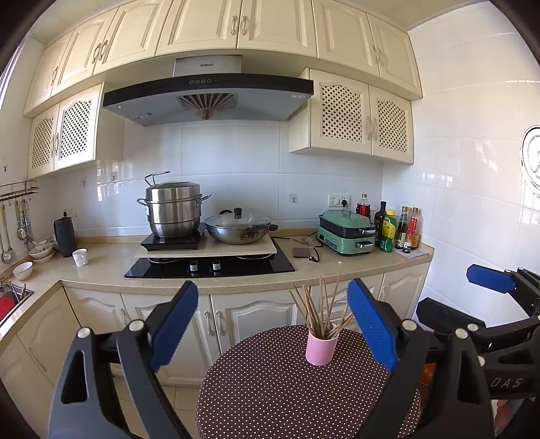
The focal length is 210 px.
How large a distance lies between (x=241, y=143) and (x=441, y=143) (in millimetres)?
1217

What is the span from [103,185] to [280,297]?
52.07 inches

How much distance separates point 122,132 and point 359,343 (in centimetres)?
163.8

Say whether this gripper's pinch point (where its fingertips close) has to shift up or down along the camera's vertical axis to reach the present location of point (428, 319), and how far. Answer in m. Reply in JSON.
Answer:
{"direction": "down", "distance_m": 0.023}

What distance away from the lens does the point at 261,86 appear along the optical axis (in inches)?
25.73

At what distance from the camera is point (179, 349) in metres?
0.80

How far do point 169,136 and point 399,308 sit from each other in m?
1.74

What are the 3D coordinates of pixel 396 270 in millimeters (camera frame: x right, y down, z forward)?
(640, 229, 916)

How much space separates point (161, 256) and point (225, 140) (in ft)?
2.49

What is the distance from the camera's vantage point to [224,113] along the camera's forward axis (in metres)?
1.00

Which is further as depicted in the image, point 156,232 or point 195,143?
point 195,143

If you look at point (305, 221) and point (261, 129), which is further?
point (305, 221)

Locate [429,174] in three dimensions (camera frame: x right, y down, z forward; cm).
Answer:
(95.3, -31.4, 96.0)

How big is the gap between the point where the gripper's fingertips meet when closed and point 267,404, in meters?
0.45

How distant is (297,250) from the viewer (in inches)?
41.86

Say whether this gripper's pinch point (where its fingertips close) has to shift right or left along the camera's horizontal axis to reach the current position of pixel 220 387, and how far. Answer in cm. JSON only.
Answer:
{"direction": "left", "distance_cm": 12.9}

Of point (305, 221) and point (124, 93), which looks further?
point (305, 221)

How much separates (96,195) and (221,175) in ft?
3.06

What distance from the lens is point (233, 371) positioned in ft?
1.48

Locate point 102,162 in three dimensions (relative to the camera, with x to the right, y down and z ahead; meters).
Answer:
(-1.145, -0.430, 1.000)

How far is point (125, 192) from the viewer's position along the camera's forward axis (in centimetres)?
109.7

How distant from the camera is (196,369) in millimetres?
850

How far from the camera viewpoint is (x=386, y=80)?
803 millimetres

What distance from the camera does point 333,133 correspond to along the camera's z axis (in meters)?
0.94

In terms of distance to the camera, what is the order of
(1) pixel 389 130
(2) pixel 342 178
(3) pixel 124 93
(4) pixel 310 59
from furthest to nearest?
(2) pixel 342 178, (1) pixel 389 130, (4) pixel 310 59, (3) pixel 124 93

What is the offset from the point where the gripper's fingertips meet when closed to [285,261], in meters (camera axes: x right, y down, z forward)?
(0.062, 0.131, 0.822)

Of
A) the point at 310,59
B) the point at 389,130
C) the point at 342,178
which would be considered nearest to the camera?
the point at 310,59
